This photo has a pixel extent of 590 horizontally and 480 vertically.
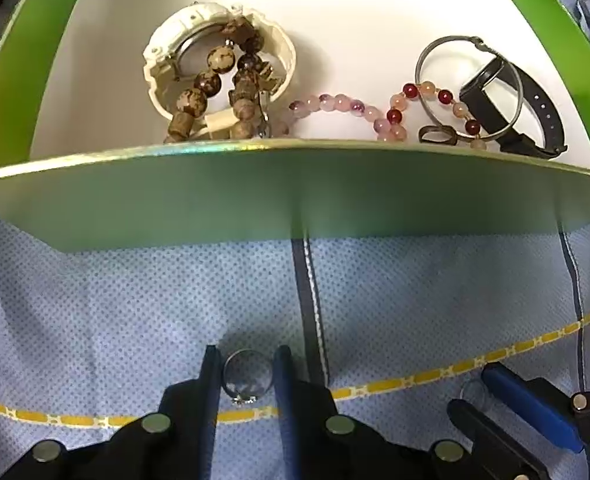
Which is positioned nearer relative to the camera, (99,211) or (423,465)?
(423,465)

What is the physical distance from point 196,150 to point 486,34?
253 millimetres

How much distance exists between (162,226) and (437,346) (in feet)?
0.391

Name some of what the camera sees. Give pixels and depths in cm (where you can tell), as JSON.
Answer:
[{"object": "pink bead bracelet", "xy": [338, 106]}, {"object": "silver ring", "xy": [246, 377]}, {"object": "white watch", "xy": [162, 46], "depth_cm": 12.4}, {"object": "metal bangle", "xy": [468, 80]}, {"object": "green box", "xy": [303, 198], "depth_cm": 10.1}]

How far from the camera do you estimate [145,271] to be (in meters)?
0.129

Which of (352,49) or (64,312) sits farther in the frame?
(352,49)

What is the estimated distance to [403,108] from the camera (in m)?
0.169

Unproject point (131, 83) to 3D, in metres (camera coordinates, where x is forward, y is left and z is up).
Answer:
(0.150, 0.076, 0.078)

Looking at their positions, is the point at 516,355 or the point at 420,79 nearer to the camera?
the point at 516,355

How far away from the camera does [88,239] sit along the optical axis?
0.366 ft

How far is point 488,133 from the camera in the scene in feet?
0.570

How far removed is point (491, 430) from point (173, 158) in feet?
0.459

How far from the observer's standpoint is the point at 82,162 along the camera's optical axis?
0.213 feet

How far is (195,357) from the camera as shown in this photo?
12.4 centimetres

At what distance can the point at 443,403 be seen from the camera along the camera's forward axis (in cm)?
13.4

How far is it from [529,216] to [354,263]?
84 millimetres

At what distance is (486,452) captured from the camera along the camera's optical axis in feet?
0.341

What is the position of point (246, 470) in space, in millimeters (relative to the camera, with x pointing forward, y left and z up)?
(111, 15, -84)
